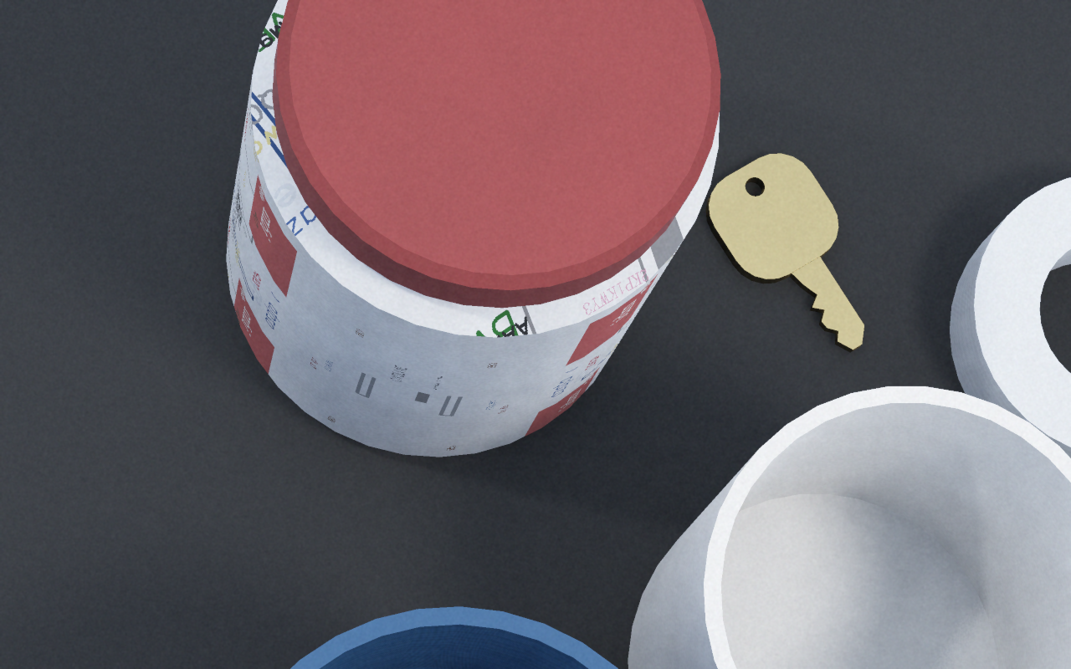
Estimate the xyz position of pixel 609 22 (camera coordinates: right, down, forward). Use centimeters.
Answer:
(1.2, -5.2, 55.4)

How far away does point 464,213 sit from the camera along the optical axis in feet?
1.780

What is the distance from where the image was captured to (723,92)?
2.231 feet

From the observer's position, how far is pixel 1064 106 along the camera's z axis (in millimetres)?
689

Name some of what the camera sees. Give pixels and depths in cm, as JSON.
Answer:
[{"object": "key", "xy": [784, 236], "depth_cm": 67.0}]

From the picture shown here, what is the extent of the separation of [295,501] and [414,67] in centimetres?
12.8

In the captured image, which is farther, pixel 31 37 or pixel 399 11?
pixel 31 37

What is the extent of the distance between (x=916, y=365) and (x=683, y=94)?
13.7 cm

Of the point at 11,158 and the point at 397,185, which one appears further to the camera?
the point at 11,158

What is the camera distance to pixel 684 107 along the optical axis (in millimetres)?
552

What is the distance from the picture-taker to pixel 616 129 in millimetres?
550

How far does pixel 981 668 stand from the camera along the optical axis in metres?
0.652

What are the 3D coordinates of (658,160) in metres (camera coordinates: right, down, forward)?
(0.020, -0.028, 0.549)

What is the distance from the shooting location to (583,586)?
0.650m

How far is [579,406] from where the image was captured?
659 mm

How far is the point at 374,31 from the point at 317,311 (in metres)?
0.058

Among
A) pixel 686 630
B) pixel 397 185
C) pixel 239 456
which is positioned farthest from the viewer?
pixel 239 456

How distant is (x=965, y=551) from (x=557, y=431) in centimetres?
8.2
